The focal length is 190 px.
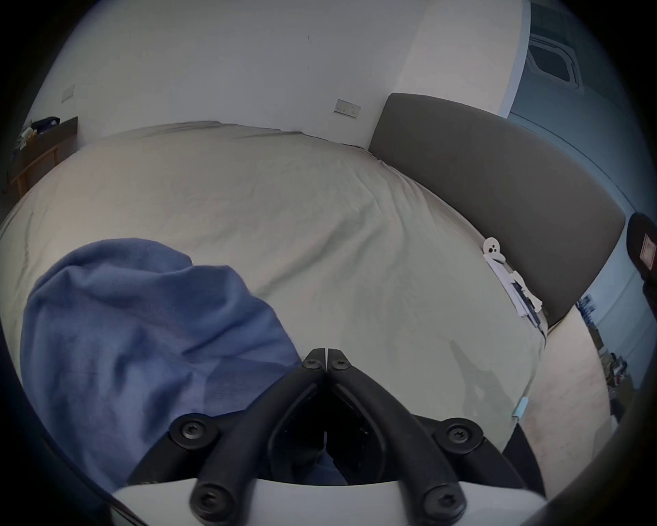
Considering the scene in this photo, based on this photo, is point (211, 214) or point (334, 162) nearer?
point (211, 214)

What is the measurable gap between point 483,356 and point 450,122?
1.003 meters

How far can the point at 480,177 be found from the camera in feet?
1.922

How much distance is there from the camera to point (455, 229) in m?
0.553

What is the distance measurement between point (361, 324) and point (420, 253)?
217 mm

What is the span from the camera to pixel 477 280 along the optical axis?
34.9 centimetres

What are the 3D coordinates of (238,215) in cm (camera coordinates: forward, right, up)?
(23.7, -12.0, 6.5)

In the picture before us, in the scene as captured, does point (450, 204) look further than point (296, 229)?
Yes

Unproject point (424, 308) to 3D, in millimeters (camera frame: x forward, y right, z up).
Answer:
(230, 124, -57)

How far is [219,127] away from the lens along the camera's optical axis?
65.3 cm

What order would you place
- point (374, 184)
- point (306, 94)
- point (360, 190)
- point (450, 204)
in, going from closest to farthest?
1. point (360, 190)
2. point (374, 184)
3. point (450, 204)
4. point (306, 94)

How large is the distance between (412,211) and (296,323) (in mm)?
476

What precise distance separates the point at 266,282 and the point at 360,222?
0.691 ft

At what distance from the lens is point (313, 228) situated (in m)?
0.269

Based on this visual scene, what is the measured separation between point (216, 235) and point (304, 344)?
6.11 inches

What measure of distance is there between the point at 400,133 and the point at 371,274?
1154 mm

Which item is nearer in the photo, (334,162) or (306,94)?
(334,162)

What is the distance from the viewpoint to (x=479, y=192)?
604mm

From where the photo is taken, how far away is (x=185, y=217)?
20.1 cm

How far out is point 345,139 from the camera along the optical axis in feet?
3.970

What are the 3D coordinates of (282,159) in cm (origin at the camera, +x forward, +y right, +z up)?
(47.1, -12.4, 28.3)

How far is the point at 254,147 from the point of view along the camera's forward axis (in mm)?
500

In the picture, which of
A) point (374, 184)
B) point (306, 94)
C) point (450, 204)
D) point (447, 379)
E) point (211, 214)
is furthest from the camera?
point (306, 94)
